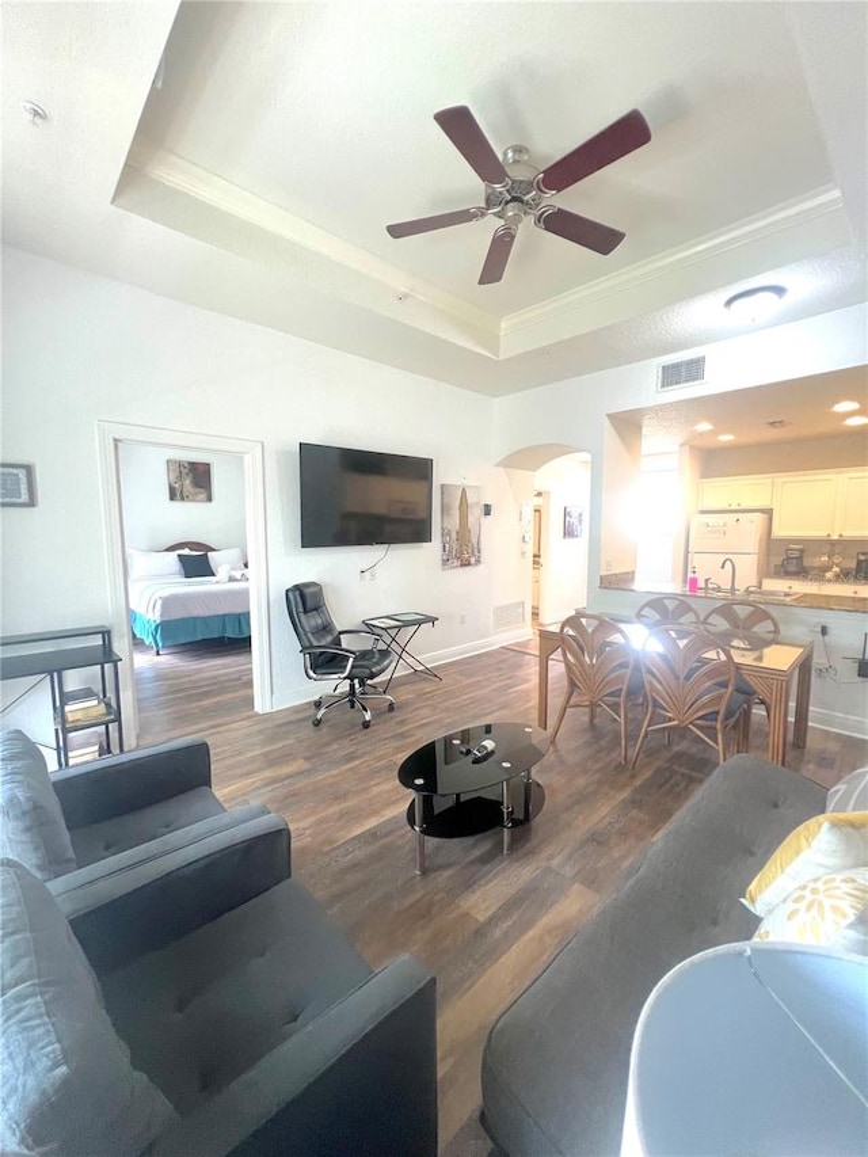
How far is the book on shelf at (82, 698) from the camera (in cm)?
289.3
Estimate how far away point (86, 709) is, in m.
2.799
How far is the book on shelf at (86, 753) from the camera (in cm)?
292.8
